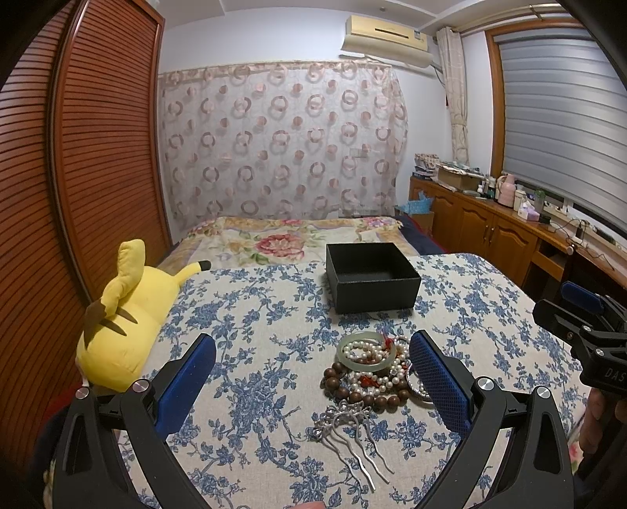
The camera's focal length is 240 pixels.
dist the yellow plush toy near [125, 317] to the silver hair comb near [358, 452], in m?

roughly 0.56 m

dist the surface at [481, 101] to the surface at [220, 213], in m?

roughly 2.70 m

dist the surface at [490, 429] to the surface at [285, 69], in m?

roughly 2.38 m

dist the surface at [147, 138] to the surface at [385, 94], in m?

roughly 2.02 m

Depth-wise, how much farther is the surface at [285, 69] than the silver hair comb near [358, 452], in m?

roughly 1.41 m

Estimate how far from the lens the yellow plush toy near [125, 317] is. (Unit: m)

roughly 0.44 m

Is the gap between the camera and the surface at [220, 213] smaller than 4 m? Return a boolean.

true

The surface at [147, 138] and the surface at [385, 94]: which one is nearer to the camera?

the surface at [147, 138]

